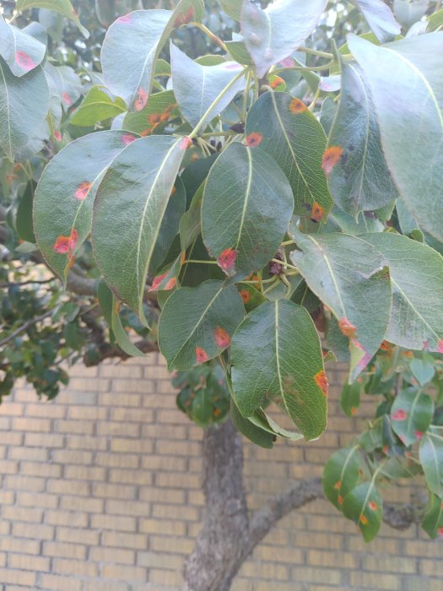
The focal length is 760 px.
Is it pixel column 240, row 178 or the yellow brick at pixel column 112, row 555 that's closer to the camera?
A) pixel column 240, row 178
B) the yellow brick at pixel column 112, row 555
A)
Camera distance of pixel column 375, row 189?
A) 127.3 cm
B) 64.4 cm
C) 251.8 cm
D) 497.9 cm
B)
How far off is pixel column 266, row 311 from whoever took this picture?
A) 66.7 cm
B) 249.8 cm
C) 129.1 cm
A)
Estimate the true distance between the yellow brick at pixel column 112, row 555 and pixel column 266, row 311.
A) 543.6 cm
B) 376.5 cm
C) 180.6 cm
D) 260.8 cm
D)
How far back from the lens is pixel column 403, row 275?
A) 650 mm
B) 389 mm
A)
